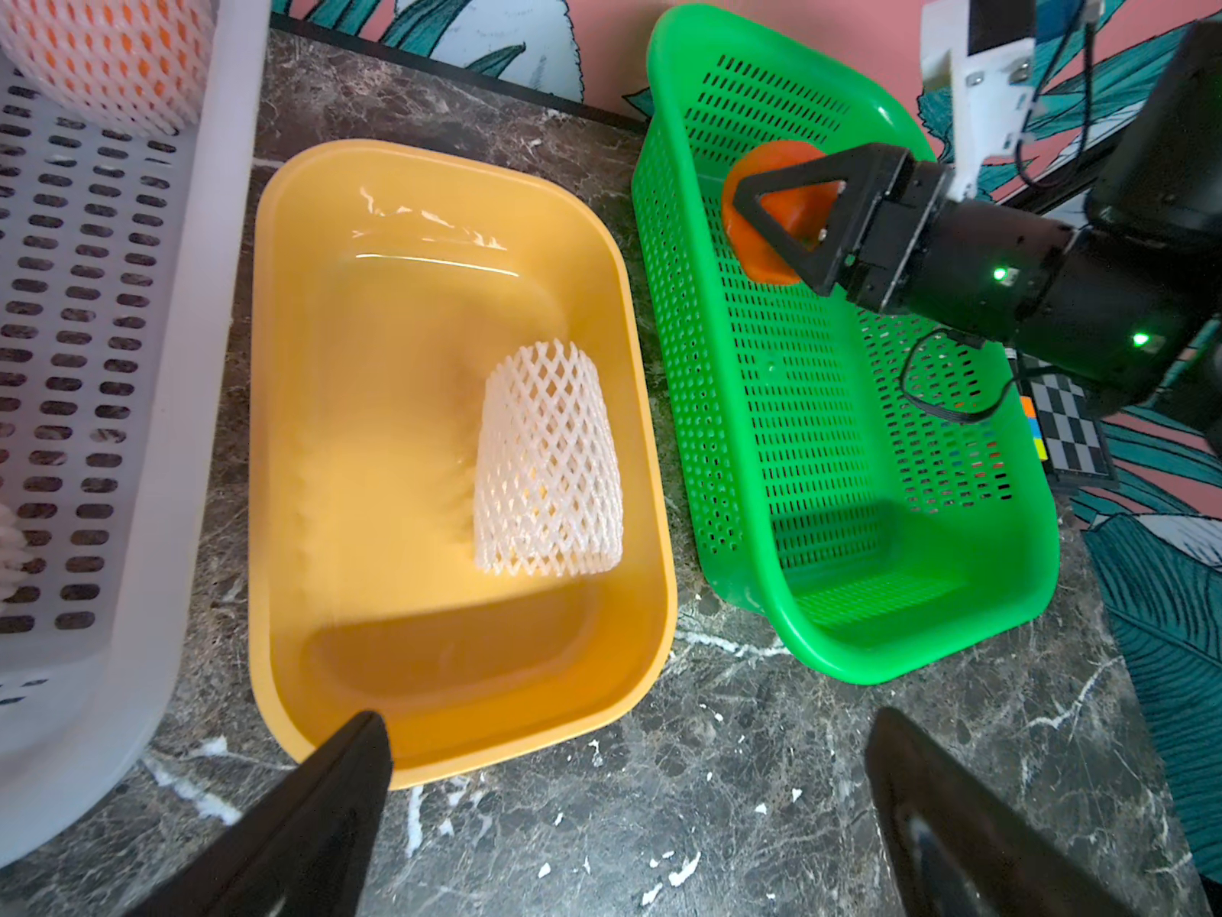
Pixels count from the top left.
Width-wise, the yellow tub at pixel column 429, row 262 comes in at 16.2 centimetres.
The span of the yellow tub at pixel column 429, row 262 along its longest direction is 24.5 centimetres.
In this image, the depth of the white basket at pixel column 67, row 265 is roughly 21.5 centimetres.
